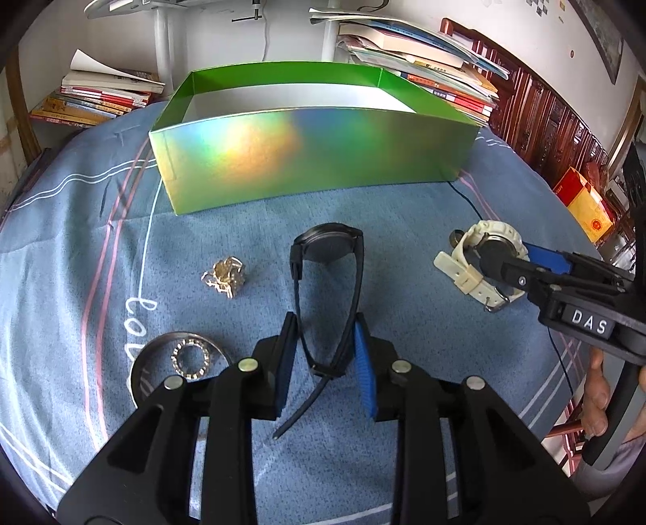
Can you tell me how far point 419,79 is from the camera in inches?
12.24

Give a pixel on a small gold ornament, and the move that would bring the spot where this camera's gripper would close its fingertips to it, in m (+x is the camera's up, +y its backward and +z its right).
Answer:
(226, 277), offset (0.024, 0.005, -0.051)

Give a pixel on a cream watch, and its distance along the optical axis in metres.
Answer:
(470, 276), 0.140 metres

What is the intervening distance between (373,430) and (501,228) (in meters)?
0.151

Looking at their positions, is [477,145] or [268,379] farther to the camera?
[477,145]

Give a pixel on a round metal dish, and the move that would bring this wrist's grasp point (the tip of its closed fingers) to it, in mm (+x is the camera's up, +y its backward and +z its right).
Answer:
(152, 349), offset (-17, 23, -94)

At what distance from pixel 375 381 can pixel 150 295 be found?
136 mm

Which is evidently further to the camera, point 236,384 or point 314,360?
point 314,360

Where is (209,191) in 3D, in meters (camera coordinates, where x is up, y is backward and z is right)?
(0.046, -0.159, -0.080)

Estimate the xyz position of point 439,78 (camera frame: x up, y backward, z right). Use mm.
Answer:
(307, -310, 202)

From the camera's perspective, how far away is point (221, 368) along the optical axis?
110mm

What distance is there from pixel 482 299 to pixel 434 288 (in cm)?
3.7

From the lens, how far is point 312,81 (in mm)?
281

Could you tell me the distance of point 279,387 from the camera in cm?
7.4

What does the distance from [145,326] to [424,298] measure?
173 millimetres

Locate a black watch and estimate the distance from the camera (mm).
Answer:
(327, 244), 132 mm

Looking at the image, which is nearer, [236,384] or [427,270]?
[236,384]

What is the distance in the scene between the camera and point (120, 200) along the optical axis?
0.560 feet

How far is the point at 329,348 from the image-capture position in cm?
12.4

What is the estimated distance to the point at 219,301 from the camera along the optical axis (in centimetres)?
13.3

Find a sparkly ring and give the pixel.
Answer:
(189, 357)

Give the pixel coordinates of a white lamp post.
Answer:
(161, 40)

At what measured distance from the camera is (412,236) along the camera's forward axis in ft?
0.593
